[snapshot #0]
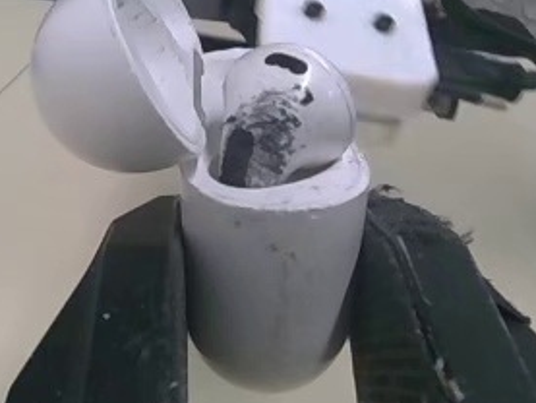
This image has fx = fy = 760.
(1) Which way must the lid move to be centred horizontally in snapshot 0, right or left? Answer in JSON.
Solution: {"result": "right"}
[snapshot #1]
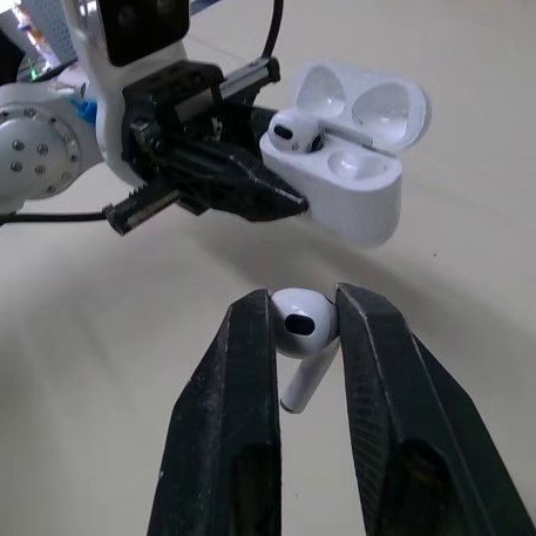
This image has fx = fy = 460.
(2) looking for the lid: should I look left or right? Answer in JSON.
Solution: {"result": "right"}
